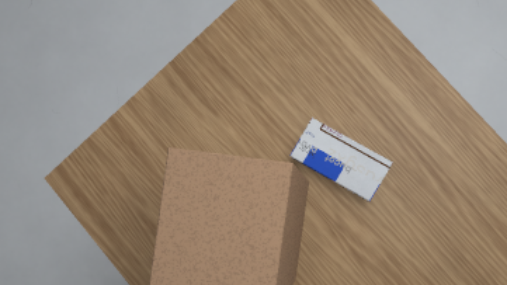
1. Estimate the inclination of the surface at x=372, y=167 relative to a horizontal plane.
0 degrees
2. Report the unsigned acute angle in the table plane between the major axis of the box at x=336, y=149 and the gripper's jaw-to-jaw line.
32 degrees
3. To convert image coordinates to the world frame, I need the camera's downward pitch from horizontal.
80 degrees
